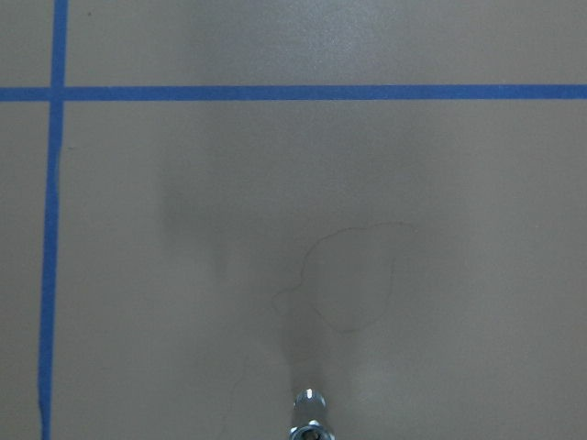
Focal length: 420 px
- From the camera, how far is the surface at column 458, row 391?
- 28.4 cm
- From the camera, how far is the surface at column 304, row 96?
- 29.2 cm
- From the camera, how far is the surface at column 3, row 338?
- 29.2 cm
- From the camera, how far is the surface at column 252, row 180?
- 29.1 cm
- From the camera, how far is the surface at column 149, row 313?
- 29.0 cm
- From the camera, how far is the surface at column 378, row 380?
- 28.5 cm
